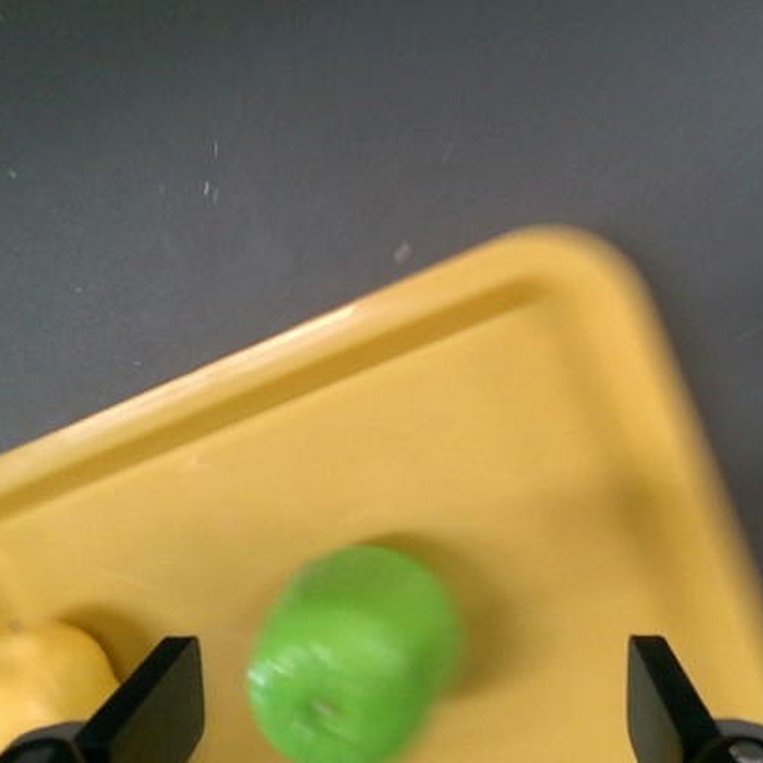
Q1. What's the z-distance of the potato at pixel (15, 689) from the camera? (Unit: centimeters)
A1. 26.3 centimeters, roughly.

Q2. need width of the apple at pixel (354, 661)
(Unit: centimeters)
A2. It's about 6.4 centimeters across.

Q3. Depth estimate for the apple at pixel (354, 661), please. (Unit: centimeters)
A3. It's about 22.9 centimeters away.

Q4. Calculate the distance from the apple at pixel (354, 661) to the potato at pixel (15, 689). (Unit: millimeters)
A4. I'd say 135 millimeters.

